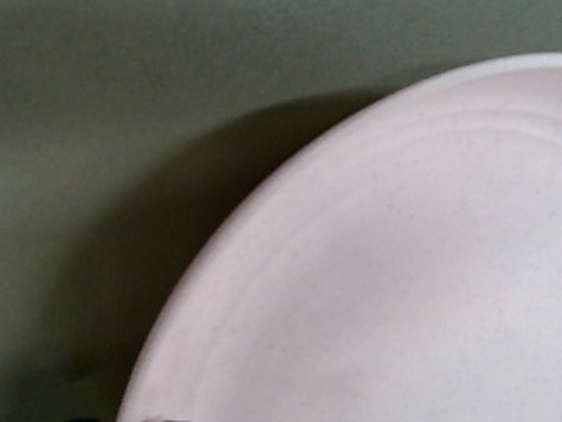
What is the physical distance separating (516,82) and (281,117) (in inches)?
2.11

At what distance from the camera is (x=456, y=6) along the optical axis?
17.9 cm

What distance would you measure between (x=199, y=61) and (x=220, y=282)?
1.97 inches

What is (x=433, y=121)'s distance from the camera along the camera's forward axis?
17.0cm

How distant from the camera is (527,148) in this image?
18.5cm

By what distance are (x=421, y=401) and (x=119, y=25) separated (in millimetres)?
126

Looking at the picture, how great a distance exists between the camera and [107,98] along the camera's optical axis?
0.145 m

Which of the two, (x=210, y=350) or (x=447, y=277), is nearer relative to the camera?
(x=210, y=350)

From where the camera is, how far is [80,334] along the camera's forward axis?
0.154 meters

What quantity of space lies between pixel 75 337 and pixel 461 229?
100 mm

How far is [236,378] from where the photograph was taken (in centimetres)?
16.5

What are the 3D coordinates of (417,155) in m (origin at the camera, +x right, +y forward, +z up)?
(0.032, 0.172, 0.013)

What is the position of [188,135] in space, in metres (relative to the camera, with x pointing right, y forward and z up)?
(-0.021, 0.156, 0.017)

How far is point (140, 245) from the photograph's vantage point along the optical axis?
0.512 ft

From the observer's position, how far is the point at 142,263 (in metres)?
0.157

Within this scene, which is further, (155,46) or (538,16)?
(538,16)

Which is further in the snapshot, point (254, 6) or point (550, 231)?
point (550, 231)

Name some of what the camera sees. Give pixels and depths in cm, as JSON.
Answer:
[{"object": "pink plate", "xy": [451, 346], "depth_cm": 19.2}]
